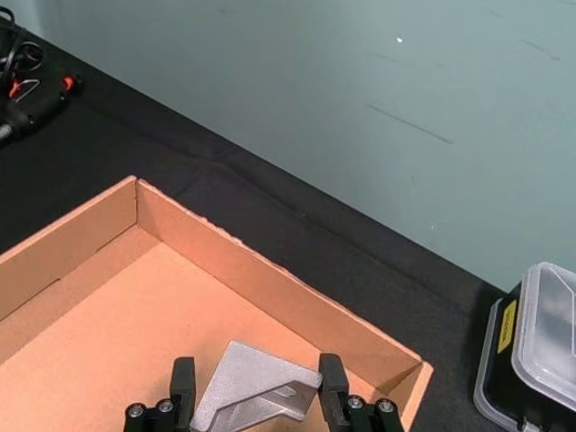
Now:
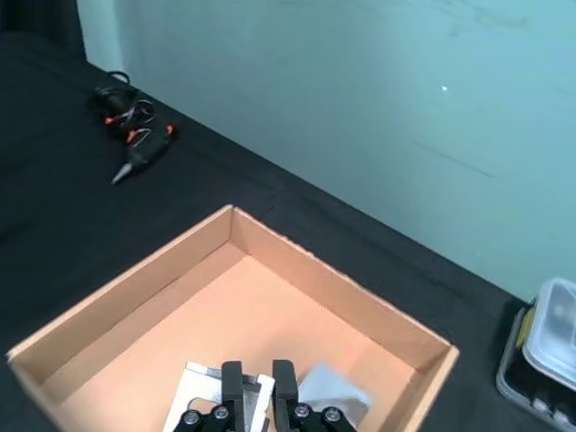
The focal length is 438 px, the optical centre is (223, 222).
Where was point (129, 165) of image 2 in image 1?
[7, 126]
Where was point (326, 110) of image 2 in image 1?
[267, 69]
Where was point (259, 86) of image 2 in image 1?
[193, 42]
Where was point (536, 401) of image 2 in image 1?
[527, 425]
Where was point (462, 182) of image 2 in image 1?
[416, 150]
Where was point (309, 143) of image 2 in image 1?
[250, 108]
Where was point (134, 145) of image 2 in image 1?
[16, 100]
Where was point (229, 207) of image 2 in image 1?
[132, 179]
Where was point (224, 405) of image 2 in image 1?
on the gripper
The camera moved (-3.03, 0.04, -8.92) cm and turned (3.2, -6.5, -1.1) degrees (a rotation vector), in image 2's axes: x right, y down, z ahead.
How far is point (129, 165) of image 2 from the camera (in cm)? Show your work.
In image 1: (7, 126)
Lens distortion: small
Corrected for the turn = (7, 126) rotated by (-3.2, 6.5, 1.1) degrees = (69, 152)
Parallax in x = 69 − 129 = -60 px
Pixels from centre = 69 − 223 = -154 px
Depth = (focal length × move right − pixels from centre × move ahead) ÷ parallax = (438 × (-3.03) − (-154) × (-8.92)) ÷ (-60) = (-1327.14 − 1373.68) ÷ (-60) = -2700.82 ÷ (-60) = 45.0 cm
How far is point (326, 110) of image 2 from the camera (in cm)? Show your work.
In image 1: (267, 69)
Lens distortion: small
Corrected for the turn = (267, 69) rotated by (-3.2, 6.5, 1.1) degrees = (319, 95)
Parallax in y = 95 − 110 = -15 px
Pixels from centre = 95 − 222 = -127 px
Depth = (focal length × move down − pixels from centre × move ahead) ÷ parallax = (438 × 0.04 − (-127) × (-8.92)) ÷ (-15) = (17.52 − 1132.84) ÷ (-15) = -1115.32 ÷ (-15) = 74.4 cm
